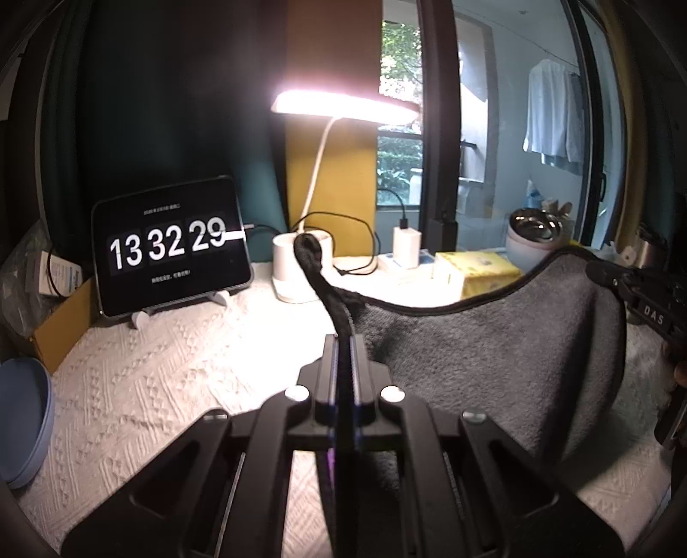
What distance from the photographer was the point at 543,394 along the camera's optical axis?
0.125 m

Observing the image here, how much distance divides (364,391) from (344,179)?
0.350m

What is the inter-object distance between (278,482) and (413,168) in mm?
2705

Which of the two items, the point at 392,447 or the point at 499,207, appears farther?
the point at 499,207

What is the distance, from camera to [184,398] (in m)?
0.195

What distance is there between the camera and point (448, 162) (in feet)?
1.720

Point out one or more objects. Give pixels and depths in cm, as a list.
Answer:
- grey towel [494,356]: 14.8 cm
- white tablecloth [172,365]: 23.1 cm

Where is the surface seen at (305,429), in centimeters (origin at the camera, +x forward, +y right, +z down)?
(6.7, -1.1, 4.5)

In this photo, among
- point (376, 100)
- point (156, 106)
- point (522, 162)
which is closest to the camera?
point (376, 100)

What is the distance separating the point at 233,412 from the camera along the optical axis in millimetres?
191

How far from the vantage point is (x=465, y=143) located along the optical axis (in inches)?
78.85

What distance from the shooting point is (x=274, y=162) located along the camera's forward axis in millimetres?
374

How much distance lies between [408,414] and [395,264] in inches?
14.49

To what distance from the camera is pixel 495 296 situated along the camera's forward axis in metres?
0.186

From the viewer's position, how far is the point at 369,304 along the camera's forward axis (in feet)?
0.543

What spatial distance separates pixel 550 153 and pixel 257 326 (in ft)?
6.555

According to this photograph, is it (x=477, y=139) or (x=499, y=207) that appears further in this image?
(x=499, y=207)

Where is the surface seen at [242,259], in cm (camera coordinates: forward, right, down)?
(37.5, -14.8, -2.6)
